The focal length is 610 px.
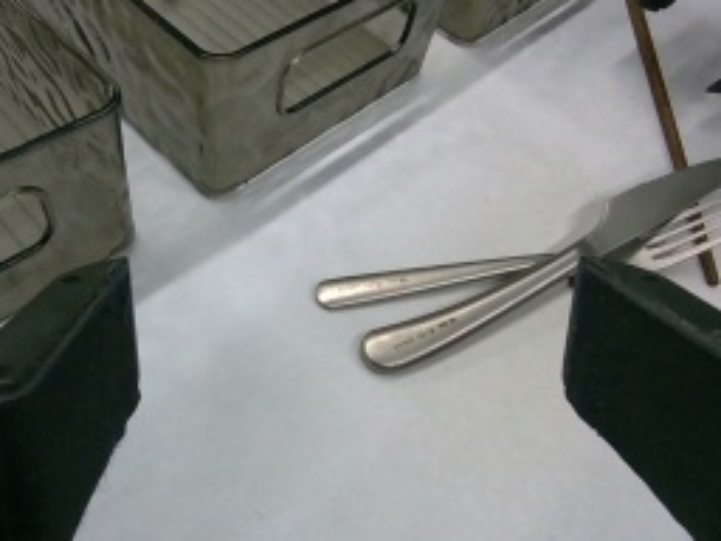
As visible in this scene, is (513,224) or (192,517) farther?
(513,224)

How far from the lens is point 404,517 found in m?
0.209

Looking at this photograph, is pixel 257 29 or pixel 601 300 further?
pixel 257 29

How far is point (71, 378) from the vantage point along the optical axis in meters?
0.072

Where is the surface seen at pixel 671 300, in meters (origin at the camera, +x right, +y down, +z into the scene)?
(0.041, 0.004, 0.086)

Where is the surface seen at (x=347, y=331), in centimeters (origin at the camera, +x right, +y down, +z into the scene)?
(-0.6, 2.4, 24.2)

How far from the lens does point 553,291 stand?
27.3 centimetres

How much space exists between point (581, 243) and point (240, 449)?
16.9 centimetres

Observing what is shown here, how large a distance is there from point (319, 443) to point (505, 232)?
132 millimetres

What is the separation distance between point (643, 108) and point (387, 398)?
241mm

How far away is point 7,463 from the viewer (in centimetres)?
6.2

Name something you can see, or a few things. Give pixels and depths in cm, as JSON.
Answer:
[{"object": "steel knife", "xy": [553, 274], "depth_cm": 27.0}]

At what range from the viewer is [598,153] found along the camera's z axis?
1.079ft

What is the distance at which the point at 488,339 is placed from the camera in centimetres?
25.3

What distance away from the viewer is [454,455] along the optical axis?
22.4 cm

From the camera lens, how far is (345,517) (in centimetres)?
20.5

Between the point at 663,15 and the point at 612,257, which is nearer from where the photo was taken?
the point at 612,257

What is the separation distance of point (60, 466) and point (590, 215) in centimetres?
27.9
